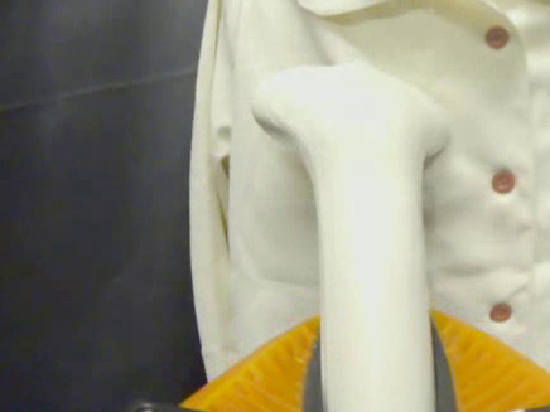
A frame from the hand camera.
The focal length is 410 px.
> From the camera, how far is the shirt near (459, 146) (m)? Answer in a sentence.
Relative to the camera, the shirt near (459, 146) sits at a depth of 0.233 m.
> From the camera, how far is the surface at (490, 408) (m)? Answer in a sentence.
Relative to the camera, the surface at (490, 408) sits at a depth of 0.076 m.
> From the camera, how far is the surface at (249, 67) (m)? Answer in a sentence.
Relative to the camera, the surface at (249, 67) sits at a depth of 0.269 m.
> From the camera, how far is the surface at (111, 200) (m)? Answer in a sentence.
Relative to the camera, the surface at (111, 200) sits at a depth of 0.432 m.
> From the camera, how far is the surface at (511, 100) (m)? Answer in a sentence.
Relative to the camera, the surface at (511, 100) sits at a depth of 0.213 m.
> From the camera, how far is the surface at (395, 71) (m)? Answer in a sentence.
Relative to the camera, the surface at (395, 71) sits at a depth of 0.236 m.
